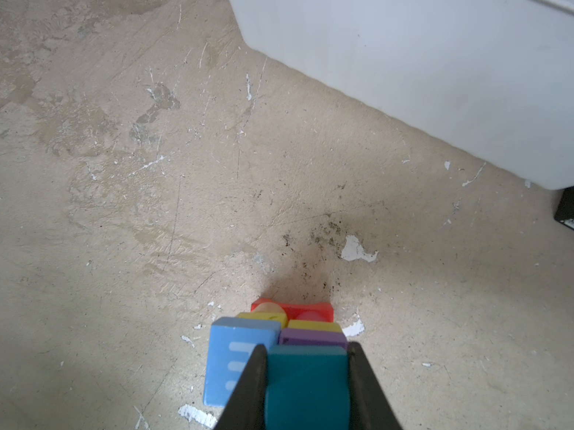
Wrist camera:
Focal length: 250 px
Along the approach vector, what's the offset from the TCP to the purple block at (309, 337)?
Approximately 1.5 cm

How much lateral travel brings the tool tip in line with the blue cube at (235, 334)?
Left by 2.7 cm

Along the approach direction, how far is the blue cube at (235, 334) past the fingertips?
Approximately 1.2 cm

camera to the teal block at (307, 400) distance pls
Approximately 8.1 cm

